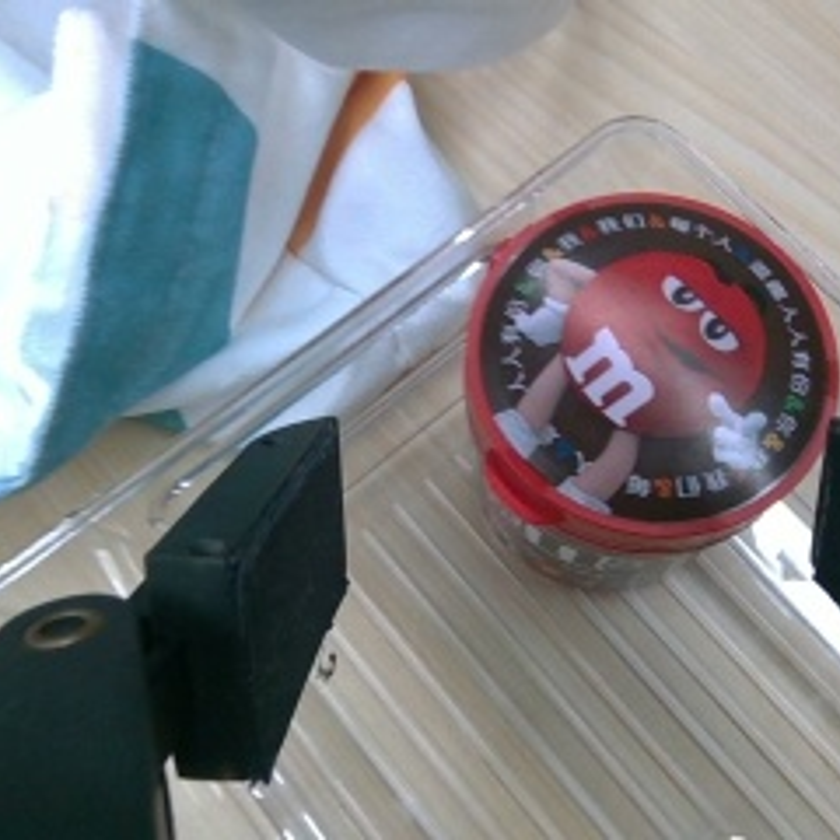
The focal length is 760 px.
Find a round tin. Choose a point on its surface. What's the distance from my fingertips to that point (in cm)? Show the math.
Where the fingertips would meet: pixel (573, 464), depth ≈ 11.2 cm
Round tin: pixel (652, 376), depth ≈ 10.2 cm
Forward = object depth − fingertip depth = 10.2 − 11.2 = -1.0 cm
Right of the fingertips ≈ 1.0 cm
Down from the fingertips ≈ -1.2 cm
Straight-line distance = √(forward² + right² + down²) = √((-1.0)² + 1.0² + (-1.2)²) = 1.9 cm
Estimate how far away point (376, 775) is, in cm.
17.7
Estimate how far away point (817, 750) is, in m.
0.181
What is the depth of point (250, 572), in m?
0.068
